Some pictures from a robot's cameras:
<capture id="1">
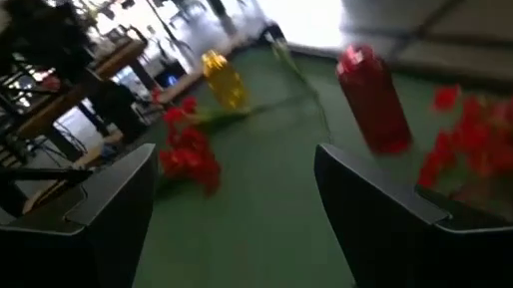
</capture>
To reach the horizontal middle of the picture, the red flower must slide left.
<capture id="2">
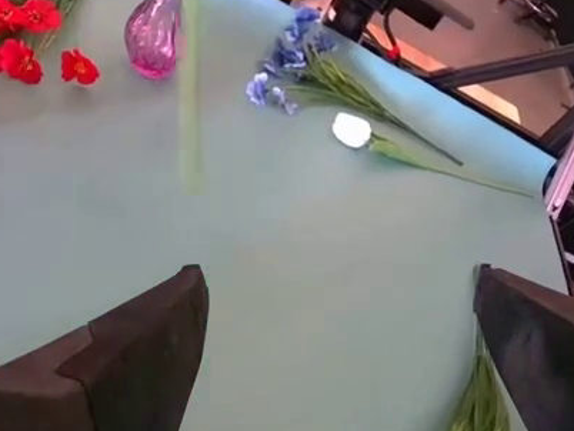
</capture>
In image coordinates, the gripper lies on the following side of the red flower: right.
